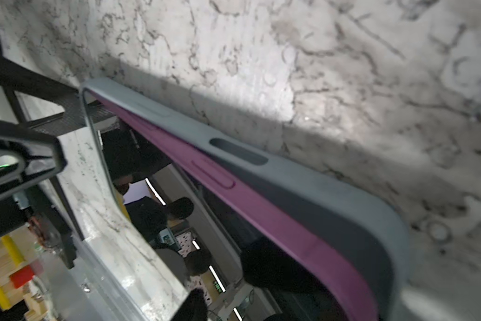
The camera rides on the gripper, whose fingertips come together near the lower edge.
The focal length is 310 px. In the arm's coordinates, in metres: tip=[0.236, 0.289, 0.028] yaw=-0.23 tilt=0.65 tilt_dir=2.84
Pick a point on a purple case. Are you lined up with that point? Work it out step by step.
Purple case: at (208, 171)
Going straight down, the gripper lands at: (274, 309)
Offset right in the image ≈ -0.019 m
Offset up in the image ≈ 0.041 m
Image right, in the arm's axes = (cos(yaw), sin(yaw)) = (cos(-0.23), sin(-0.23)) = (0.974, -0.228)
Image up, in the arm's axes = (-sin(yaw), cos(yaw)) = (0.228, 0.974)
Move = offset right × image right + offset up × image up = -0.019 × (0.974, -0.228) + 0.041 × (0.228, 0.974) = (-0.009, 0.044) m
Goal = tip + move = (0.236, 0.289) + (-0.009, 0.044) = (0.227, 0.333) m
Length of the move = √((-0.009)² + 0.044²) = 0.045 m
Lined up (within 0.02 m)? 0.045 ≥ 0.02, so no
